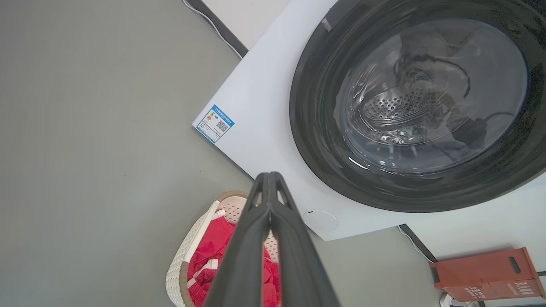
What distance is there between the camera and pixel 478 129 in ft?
1.20

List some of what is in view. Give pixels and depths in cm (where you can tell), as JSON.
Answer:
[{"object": "basket", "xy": [183, 264], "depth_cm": 30.0}, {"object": "orange box", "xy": [486, 274]}]

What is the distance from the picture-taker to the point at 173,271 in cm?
32.2

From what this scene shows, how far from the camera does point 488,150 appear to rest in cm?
36.8

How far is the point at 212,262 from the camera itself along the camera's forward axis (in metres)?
0.40

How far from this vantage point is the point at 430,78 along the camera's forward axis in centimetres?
35.2

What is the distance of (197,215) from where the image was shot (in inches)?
17.85
